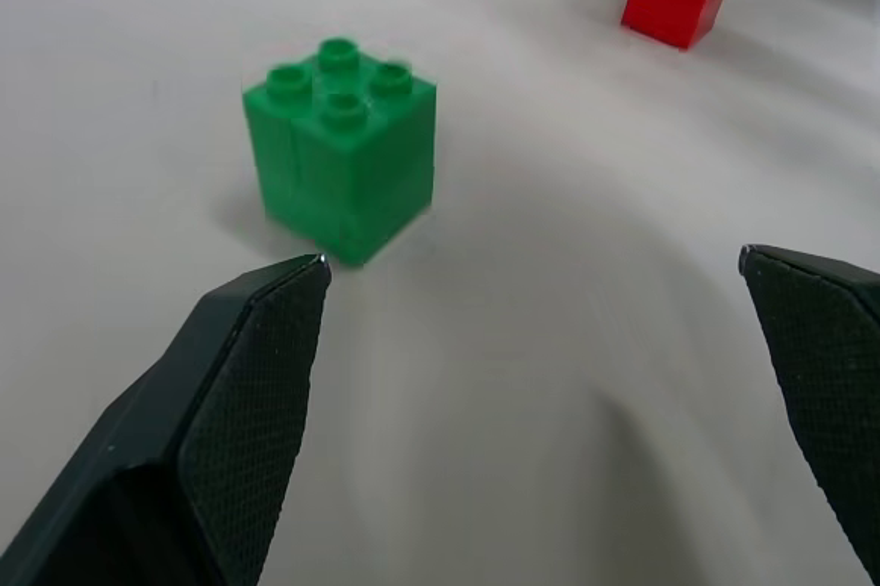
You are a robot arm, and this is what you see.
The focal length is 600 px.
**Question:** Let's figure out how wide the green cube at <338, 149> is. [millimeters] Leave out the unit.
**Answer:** 51

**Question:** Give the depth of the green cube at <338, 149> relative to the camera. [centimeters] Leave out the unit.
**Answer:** 12.1

